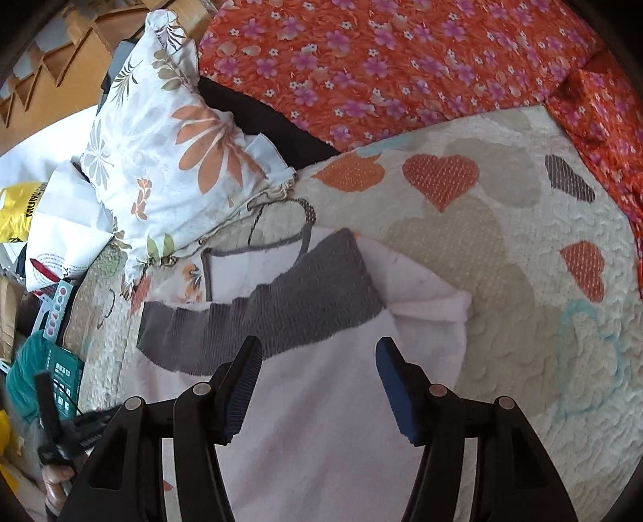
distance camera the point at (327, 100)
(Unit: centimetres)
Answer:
about 29.8 cm
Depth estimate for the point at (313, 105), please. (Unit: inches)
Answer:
about 12.1 in
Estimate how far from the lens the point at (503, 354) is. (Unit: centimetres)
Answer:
about 13.5 cm
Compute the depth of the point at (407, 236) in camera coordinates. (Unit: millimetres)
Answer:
about 214 mm
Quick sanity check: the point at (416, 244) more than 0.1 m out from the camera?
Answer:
yes
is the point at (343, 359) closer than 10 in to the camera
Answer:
yes
